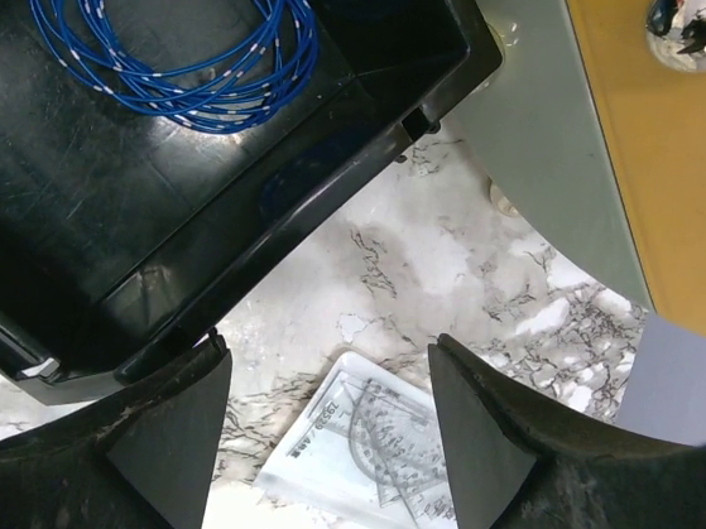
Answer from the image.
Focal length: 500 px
the depth at the point at column 627, row 9 (cm)? Number only.
11.6
the point at column 270, row 153 further from lens than the point at column 467, row 453
Return a boolean.
true
How far away from the viewer does the point at column 326, row 320 sit (cm)? Number only.
23.4
